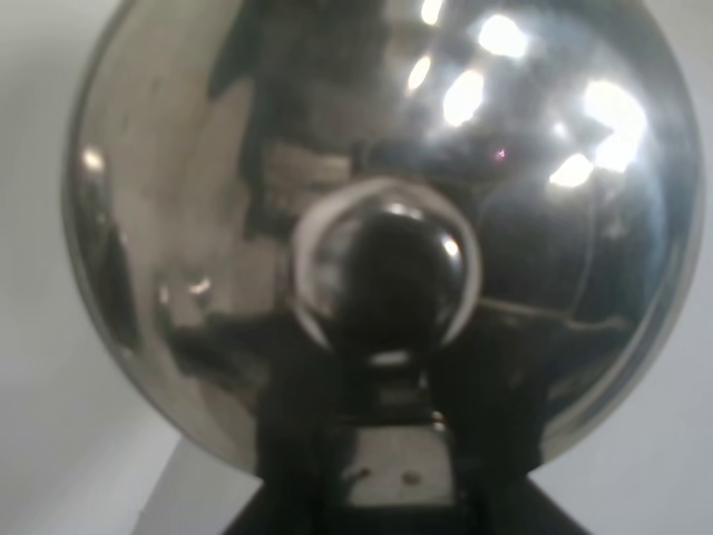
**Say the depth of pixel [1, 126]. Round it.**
17 cm

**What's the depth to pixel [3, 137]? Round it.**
17 cm

